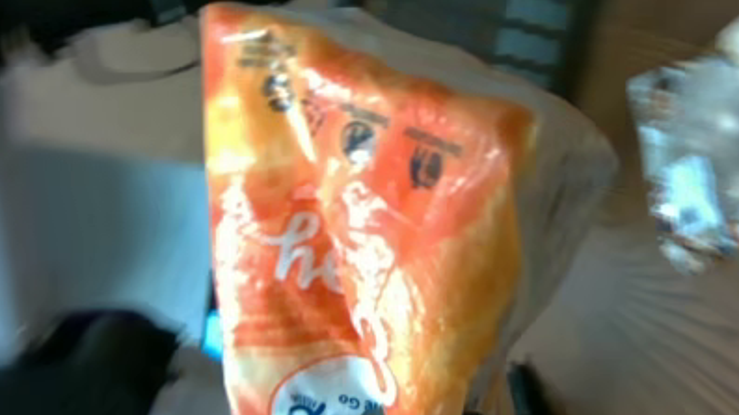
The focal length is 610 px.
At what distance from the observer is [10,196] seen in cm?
39.5

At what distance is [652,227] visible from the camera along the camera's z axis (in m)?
0.461

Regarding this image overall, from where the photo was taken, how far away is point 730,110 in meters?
0.348

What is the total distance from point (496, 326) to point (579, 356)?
504 millimetres

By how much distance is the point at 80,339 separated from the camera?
42.0 centimetres

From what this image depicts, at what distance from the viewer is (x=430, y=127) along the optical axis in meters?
0.075

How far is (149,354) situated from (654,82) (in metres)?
0.406

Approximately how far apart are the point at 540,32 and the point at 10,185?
47.1 cm

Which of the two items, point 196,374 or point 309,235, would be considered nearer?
point 309,235

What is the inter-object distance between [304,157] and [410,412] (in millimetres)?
39

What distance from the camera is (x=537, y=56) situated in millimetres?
609

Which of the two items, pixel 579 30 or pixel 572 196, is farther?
pixel 579 30

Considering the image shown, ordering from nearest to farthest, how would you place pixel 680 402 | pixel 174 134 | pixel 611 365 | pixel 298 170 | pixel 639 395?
pixel 298 170 < pixel 680 402 < pixel 639 395 < pixel 611 365 < pixel 174 134

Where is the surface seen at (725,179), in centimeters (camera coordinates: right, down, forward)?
(22.4, -1.8, 35.7)

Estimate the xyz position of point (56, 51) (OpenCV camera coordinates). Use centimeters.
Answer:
(-18.5, -9.3, 38.6)

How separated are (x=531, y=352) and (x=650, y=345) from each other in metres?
0.200

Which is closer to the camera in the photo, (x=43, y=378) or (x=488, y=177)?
(x=488, y=177)

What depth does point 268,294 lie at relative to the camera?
99 mm

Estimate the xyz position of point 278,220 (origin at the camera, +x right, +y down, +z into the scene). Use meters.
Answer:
(-0.014, 0.002, 0.096)

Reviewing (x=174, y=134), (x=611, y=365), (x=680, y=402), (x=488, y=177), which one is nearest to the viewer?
(x=488, y=177)

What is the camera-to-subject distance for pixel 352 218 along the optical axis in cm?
8.1

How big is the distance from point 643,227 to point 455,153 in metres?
0.455

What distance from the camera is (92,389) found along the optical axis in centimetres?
41.5
